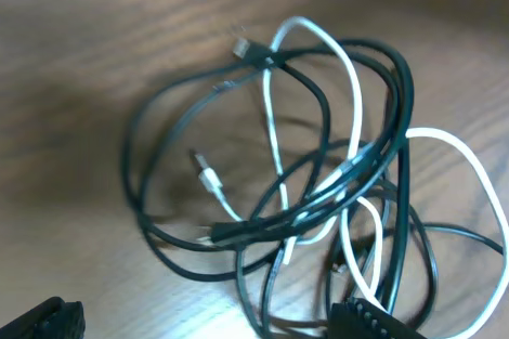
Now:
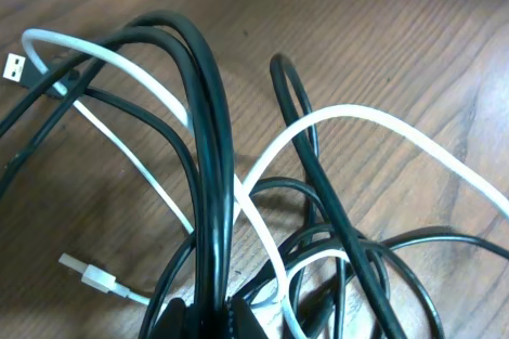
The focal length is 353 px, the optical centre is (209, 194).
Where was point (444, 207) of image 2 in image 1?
[474, 206]
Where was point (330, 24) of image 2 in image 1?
[416, 54]
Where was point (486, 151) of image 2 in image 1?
out of view
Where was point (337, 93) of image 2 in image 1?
hidden
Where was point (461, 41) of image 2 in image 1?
out of view
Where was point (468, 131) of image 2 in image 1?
out of view
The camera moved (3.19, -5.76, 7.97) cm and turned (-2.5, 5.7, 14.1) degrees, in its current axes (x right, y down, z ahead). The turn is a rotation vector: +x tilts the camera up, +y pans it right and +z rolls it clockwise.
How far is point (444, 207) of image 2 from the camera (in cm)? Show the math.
In image 1: (474, 206)
Lens distortion: small
Corrected for the turn = (474, 206) rotated by (2.5, -5.7, -14.1) degrees = (417, 134)
Shift in y = 134 - 207 = -73 px
Pixels from centre = 134 - 194 = -60 px
Depth = (focal length * move down - pixels from centre * move ahead) / shift = (353 * (-5.76) - (-60) * 7.97) / (-73) = (-2033.28 - (-478.2)) / (-73) = -1555.08 / (-73) = 21.3 cm
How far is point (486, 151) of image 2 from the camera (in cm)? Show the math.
In image 1: out of view, so can't triangulate
Depth: about 22.0 cm
